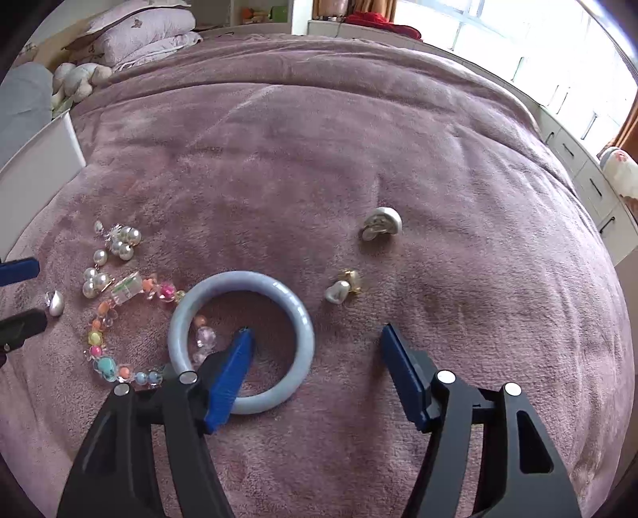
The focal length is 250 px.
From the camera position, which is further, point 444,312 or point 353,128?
point 353,128

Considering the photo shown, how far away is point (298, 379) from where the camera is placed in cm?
9.9

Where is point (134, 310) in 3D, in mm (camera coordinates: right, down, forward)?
(-104, 26, 109)

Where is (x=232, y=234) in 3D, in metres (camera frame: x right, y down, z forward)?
(-0.051, -0.018, 0.140)

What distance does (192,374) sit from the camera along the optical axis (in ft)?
0.24

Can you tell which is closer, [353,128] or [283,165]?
[283,165]

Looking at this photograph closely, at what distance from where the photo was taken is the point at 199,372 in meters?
0.08

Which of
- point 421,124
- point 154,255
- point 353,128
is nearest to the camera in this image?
point 154,255

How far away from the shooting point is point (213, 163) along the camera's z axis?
0.18 meters

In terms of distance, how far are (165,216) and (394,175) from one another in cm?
17.6

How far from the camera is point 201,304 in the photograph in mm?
113

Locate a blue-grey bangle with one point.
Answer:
[304, 338]

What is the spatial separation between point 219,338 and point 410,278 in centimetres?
10.7

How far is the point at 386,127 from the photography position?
0.23 meters

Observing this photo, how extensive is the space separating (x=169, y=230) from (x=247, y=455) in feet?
0.46

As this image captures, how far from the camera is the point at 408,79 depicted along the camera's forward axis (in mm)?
311

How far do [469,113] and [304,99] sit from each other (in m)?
0.27

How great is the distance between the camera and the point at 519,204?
18.0cm
